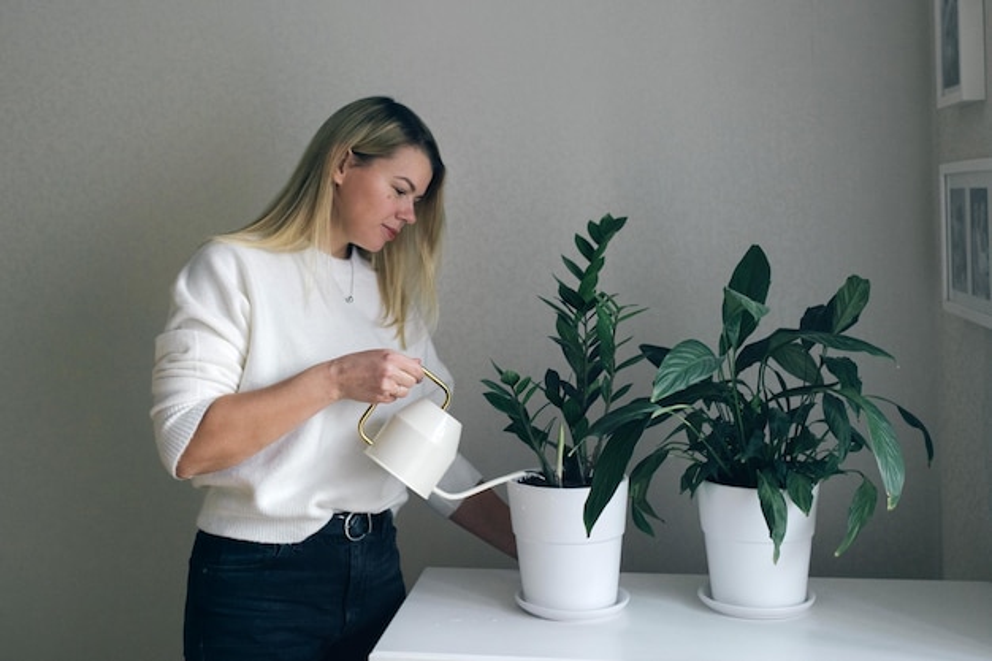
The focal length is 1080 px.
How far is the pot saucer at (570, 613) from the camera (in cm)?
158.8
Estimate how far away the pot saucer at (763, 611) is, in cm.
157.3
